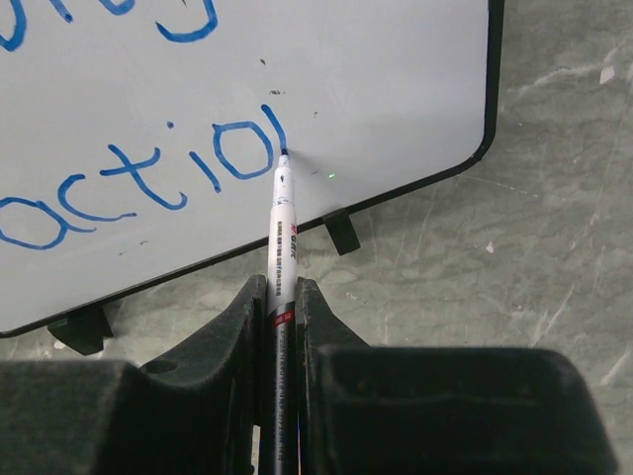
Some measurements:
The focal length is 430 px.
Measure pixel (x=130, y=33) to pixel (x=143, y=131), straight line. In centimetres, please. Answer in JSON.
Answer:
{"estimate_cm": 3.7}
closer to camera: pixel (x=357, y=132) or pixel (x=143, y=131)? Answer in JSON.
Answer:
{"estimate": "pixel (x=143, y=131)"}
Relative to the camera, is pixel (x=531, y=255) nearer than pixel (x=130, y=33)? Answer in JSON.
Answer:
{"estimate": false}
Is it the case that pixel (x=510, y=251) is closer to the camera than pixel (x=197, y=88)? Answer in JSON.
Answer:
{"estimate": false}
